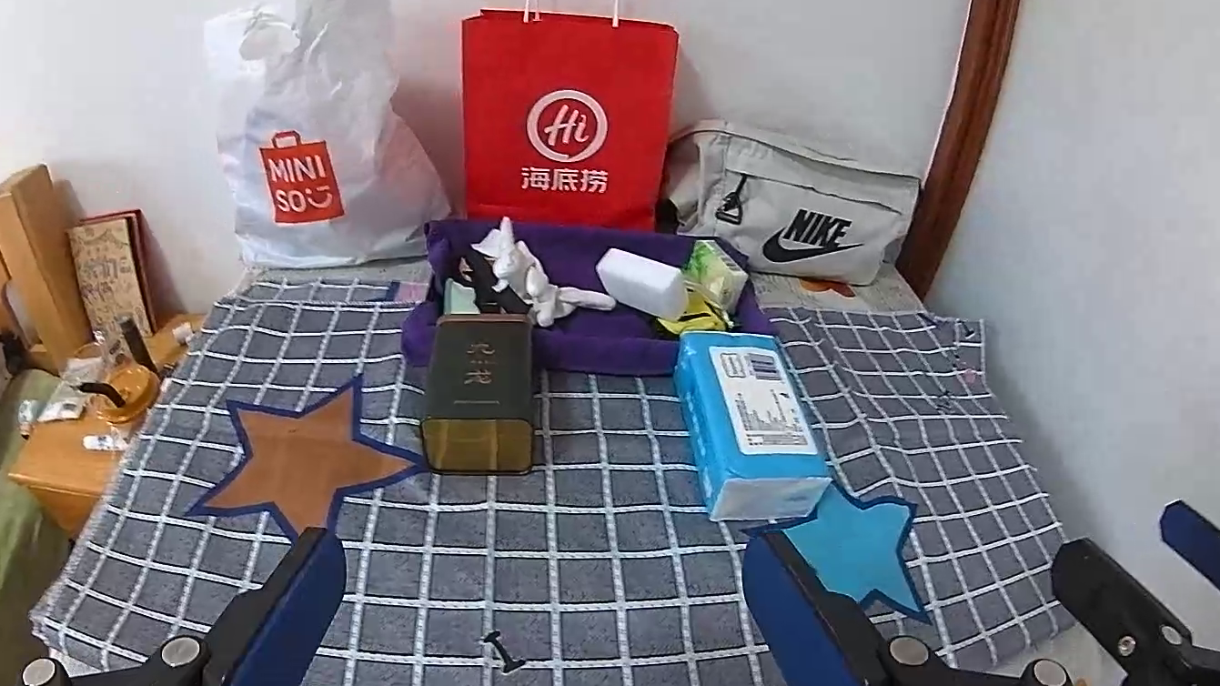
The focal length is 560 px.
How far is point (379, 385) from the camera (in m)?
0.474
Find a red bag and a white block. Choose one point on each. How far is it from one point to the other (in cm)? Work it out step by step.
Red bag: pixel (565, 99), depth ≈ 54.1 cm
White block: pixel (646, 284), depth ≈ 49.4 cm
Offset across the image ≈ 22.4 cm
Depth offset = 54.1 − 49.4 = 4.7 cm
Straight-line distance = √(offset across the image² + depth offset²) = √(22.4² + 4.7²) = 22.9 cm
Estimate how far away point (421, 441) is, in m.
0.395
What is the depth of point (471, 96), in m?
0.540
